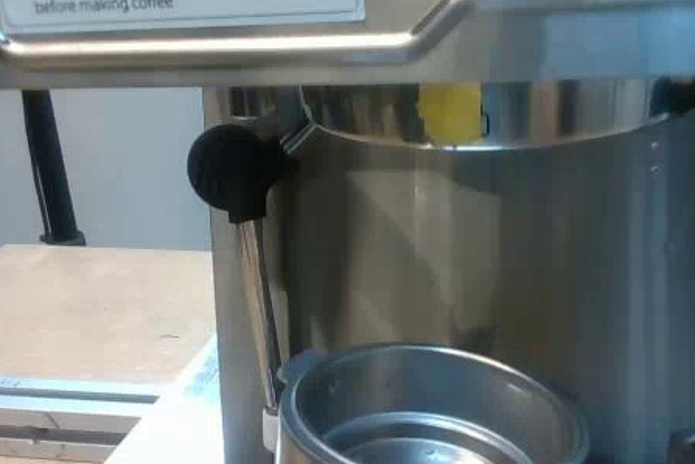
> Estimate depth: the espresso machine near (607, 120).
19.2 cm
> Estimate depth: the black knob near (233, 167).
29.3 cm
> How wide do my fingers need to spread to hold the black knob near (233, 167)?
2.7 cm
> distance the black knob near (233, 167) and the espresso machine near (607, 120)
13.5 cm
